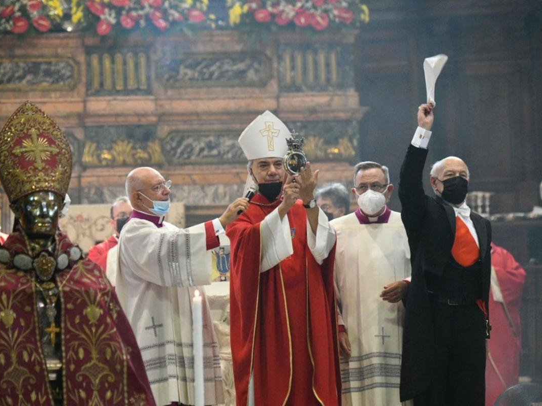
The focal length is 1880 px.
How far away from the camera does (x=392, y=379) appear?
1138 centimetres

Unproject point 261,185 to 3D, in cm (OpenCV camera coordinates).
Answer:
(-5, -10, 1074)

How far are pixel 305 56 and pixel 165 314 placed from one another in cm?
863

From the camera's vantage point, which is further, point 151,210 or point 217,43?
point 217,43

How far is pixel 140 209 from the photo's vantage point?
10990mm

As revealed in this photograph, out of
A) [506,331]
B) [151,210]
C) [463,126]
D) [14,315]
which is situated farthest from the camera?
[463,126]

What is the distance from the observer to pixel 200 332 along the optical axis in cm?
698

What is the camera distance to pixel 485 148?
21.2m

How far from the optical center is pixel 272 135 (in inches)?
430

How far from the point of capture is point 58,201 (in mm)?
6723

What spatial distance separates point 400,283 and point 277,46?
8.41m

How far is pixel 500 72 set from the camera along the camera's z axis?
21.2 m

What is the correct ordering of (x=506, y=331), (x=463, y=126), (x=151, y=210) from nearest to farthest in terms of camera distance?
(x=151, y=210), (x=506, y=331), (x=463, y=126)

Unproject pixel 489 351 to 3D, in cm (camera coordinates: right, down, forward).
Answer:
(186, 127, 1602)

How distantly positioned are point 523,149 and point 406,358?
423 inches

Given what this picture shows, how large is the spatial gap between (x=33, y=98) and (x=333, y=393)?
923cm

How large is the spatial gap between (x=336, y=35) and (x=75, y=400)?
12.7 m

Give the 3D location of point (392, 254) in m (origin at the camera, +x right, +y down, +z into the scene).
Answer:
(0.76, 0.32, 11.71)

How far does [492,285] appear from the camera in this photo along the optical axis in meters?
16.1

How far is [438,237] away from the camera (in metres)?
10.7

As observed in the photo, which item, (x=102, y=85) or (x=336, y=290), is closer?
(x=336, y=290)

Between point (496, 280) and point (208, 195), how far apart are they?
11.9 ft

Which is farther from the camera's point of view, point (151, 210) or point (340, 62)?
point (340, 62)
